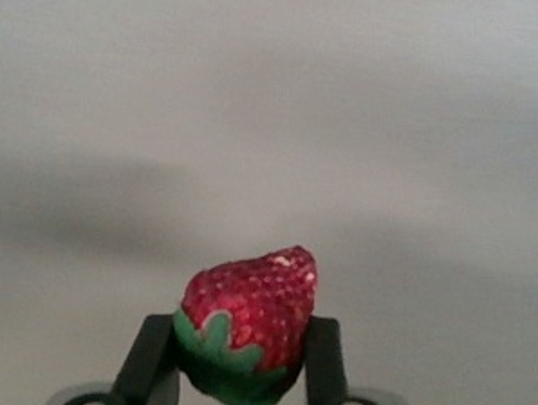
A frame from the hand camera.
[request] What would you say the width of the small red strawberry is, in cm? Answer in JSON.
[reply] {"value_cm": 2.8}
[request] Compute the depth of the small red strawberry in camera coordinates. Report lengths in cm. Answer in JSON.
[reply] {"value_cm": 14.4}
